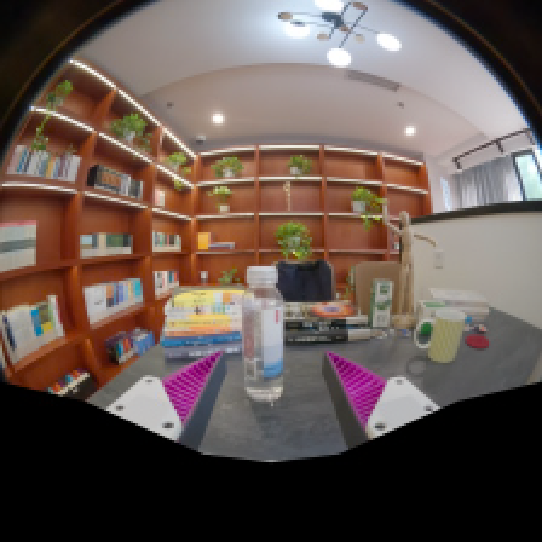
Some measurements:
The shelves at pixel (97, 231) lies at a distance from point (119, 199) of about 0.34 meters.
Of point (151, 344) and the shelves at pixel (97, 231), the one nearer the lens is the shelves at pixel (97, 231).
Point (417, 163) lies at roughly 2.17 meters from the camera.
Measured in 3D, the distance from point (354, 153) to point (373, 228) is 1.03 meters.
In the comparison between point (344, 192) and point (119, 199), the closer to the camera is point (119, 199).
